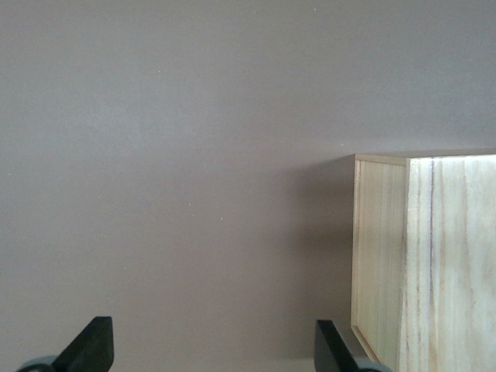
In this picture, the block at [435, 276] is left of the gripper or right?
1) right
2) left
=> 1
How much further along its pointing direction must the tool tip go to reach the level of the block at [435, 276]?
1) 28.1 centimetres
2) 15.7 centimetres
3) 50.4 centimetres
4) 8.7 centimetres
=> 1
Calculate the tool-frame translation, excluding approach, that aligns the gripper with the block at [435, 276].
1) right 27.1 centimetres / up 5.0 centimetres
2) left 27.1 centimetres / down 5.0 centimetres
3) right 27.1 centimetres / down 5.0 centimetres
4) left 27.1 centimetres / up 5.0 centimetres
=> 3
